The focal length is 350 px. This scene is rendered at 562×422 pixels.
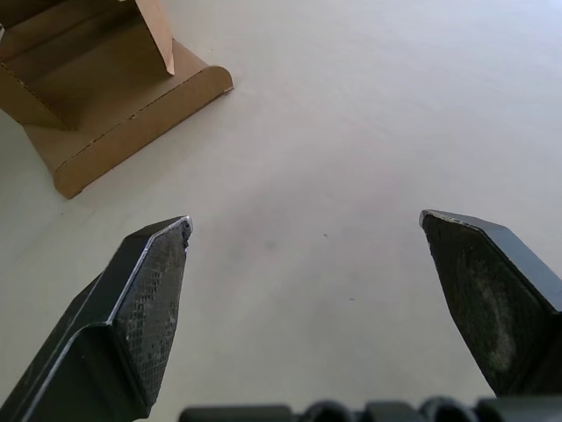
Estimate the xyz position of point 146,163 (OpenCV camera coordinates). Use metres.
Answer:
(-0.071, -0.024, 0.178)

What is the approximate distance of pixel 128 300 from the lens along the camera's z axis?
6.1 cm

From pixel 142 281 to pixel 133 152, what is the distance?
137mm

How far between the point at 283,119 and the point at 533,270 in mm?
136

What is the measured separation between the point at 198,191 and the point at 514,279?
0.429 feet

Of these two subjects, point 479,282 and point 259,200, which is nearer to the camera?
point 479,282

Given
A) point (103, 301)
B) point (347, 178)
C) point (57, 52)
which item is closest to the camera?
point (103, 301)

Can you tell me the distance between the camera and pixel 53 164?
0.168 meters

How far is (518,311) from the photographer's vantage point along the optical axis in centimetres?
6.3

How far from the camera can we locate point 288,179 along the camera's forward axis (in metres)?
0.158

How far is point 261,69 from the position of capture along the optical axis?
0.655 ft

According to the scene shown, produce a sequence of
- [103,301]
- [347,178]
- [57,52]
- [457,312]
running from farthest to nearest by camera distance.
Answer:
[57,52], [347,178], [457,312], [103,301]

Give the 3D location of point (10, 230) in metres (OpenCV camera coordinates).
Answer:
(-0.135, 0.009, 0.168)

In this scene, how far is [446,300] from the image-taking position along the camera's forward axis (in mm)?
91

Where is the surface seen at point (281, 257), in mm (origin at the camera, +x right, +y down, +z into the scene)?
(-1, 18, 136)

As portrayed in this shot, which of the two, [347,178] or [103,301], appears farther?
[347,178]

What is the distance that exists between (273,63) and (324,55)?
0.097 ft

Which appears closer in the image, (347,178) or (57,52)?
(347,178)

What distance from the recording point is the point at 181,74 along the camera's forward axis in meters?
0.185

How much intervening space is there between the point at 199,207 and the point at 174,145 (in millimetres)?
46

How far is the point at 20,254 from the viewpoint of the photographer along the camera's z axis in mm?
160

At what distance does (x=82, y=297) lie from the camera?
61 millimetres

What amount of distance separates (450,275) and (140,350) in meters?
0.074
